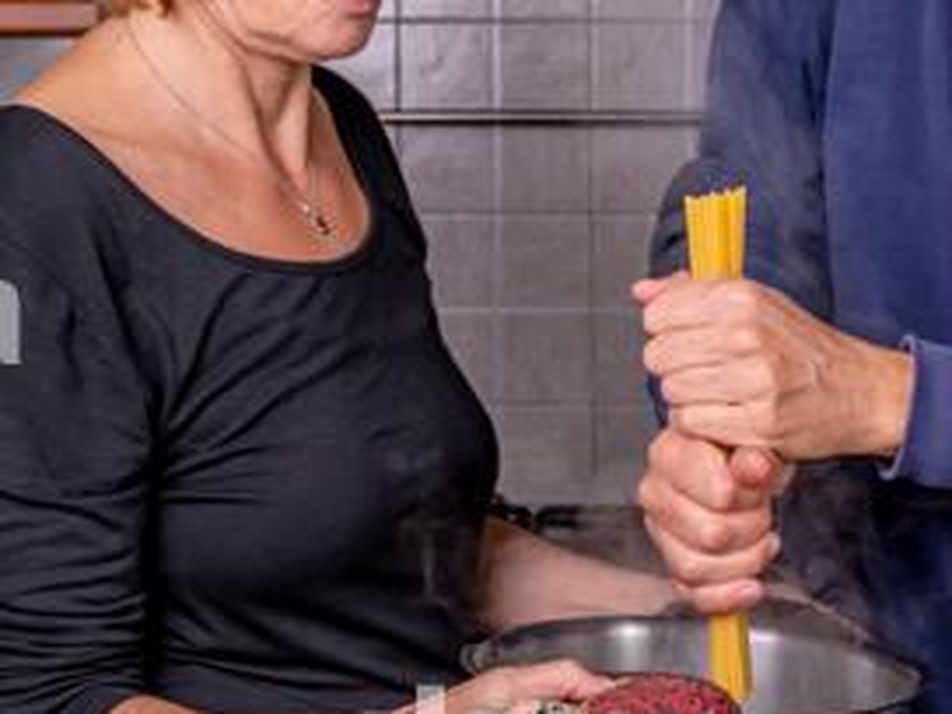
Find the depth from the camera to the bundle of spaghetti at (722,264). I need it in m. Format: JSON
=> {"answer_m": 1.72}
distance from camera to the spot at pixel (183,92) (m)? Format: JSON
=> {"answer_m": 1.99}
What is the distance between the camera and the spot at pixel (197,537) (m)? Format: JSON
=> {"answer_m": 1.99}
